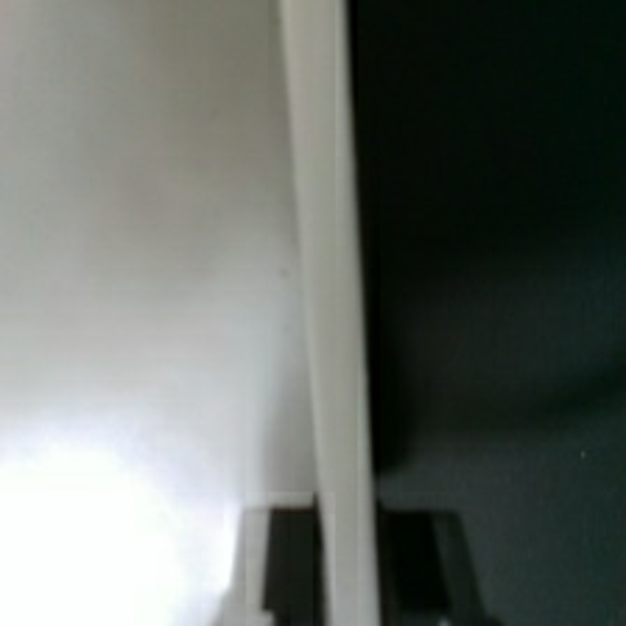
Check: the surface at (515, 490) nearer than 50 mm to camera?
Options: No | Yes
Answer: No
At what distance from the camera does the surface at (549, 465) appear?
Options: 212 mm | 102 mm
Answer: 102 mm
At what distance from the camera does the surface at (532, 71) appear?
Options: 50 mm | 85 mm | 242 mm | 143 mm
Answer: 85 mm
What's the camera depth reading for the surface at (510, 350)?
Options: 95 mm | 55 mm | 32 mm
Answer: 95 mm
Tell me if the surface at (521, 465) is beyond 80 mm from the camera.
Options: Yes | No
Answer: Yes
